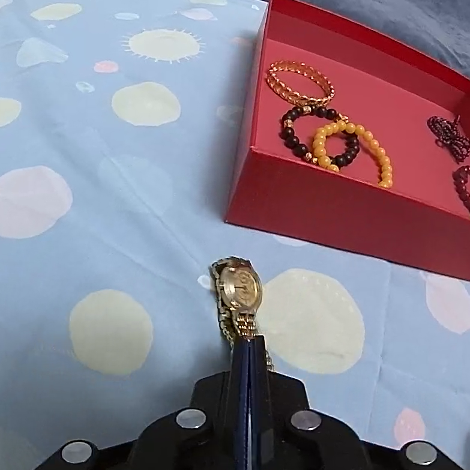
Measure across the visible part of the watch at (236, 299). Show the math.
True size ≈ 1.9 cm
Edges: (217, 303), (261, 296)
Size in the image = √((261 − 217)² + (303 − 296)²) = 45 px
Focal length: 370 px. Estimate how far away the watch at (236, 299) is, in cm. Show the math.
Distance = focal length × true size / size in the image = 370 × 1.9 / 45 = 15.6 cm
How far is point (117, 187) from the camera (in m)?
0.175
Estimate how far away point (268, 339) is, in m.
0.153
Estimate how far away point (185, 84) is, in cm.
24.0
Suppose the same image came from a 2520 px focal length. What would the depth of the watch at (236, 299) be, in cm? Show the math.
Distance = focal length × true size / size in the image = 2520 × 1.9 / 45 = 106.4 cm
